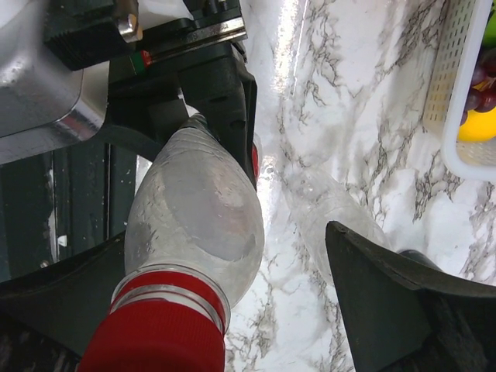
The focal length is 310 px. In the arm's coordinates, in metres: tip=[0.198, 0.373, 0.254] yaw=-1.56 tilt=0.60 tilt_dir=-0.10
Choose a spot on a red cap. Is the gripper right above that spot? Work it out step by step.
Red cap: pixel (149, 335)
Spot straight below the gripper: (237, 227)
Error right in the picture: about -0.021 m
Error up in the picture: about 0.012 m, ignoring height (the point only appears below the landing spot because of the viewpoint)
Picture right, in the arm's axes = (cos(yaw), sin(yaw)) = (cos(-1.56), sin(-1.56)) = (0.011, -1.000)
Picture up, in the arm's axes = (-sin(yaw), cos(yaw)) = (1.000, 0.011)
Move = error right * picture right + error up * picture up = -0.021 * (0.011, -1.000) + 0.012 * (1.000, 0.011) = (0.012, 0.021) m
Target = tip + move = (0.198, 0.373) + (0.012, 0.021) = (0.210, 0.394) m
Length of the move = sqrt(0.012^2 + 0.021^2) = 0.024 m
Lined up (within 0.02 m)? 0.024 >= 0.02, so no
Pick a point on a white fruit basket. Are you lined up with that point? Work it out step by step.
White fruit basket: pixel (470, 160)
Spot straight below the gripper: (237, 227)
Error right in the picture: about 0.236 m
Error up in the picture: about 0.000 m
Picture right, in the arm's axes = (cos(yaw), sin(yaw)) = (cos(-1.56), sin(-1.56)) = (0.011, -1.000)
Picture up, in the arm's axes = (-sin(yaw), cos(yaw)) = (1.000, 0.011)
Move = error right * picture right + error up * picture up = 0.236 * (0.011, -1.000) + 0.000 * (1.000, 0.011) = (0.003, -0.236) m
Target = tip + move = (0.198, 0.373) + (0.003, -0.236) = (0.201, 0.137) m
Length of the move = sqrt(0.003^2 + (-0.236)^2) = 0.236 m
Lined up (within 0.02 m)? 0.236 >= 0.02, so no
